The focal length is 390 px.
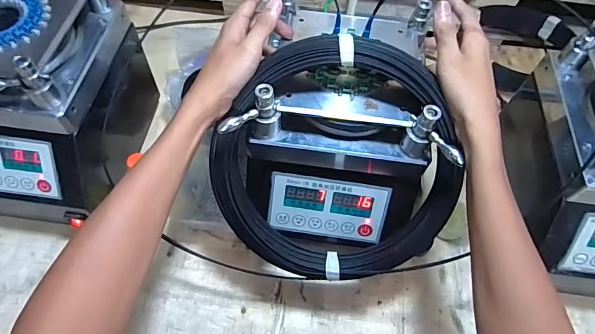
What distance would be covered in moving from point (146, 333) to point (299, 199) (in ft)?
0.992

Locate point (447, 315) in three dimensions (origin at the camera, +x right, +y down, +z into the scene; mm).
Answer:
(229, 227, 590)

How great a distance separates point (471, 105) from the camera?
0.381m

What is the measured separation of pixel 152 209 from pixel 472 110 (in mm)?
320

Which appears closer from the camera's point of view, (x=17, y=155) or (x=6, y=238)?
(x=17, y=155)

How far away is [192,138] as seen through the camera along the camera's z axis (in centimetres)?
38.8

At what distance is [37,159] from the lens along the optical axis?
0.512 metres

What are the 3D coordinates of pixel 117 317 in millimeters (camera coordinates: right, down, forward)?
(-152, 127, 327)

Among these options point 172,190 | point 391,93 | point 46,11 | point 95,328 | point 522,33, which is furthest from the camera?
point 522,33

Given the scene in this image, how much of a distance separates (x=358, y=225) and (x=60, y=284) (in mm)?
341

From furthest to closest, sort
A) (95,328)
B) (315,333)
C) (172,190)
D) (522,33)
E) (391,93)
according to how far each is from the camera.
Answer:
(522,33) → (315,333) → (391,93) → (172,190) → (95,328)

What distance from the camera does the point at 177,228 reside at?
634 mm

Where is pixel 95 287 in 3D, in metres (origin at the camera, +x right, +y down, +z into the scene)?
(-0.162, 0.096, 0.309)

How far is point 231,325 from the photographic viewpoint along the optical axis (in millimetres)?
567

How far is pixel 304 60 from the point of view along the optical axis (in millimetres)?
410

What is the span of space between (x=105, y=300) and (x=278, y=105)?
0.823ft

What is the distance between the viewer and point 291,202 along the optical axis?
0.509 metres

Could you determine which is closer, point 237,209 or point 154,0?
point 237,209

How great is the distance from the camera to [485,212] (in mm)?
362

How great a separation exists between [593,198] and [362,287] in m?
0.325

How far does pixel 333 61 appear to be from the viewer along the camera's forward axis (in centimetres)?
40.7

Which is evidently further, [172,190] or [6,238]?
[6,238]

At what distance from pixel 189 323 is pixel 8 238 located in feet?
1.079
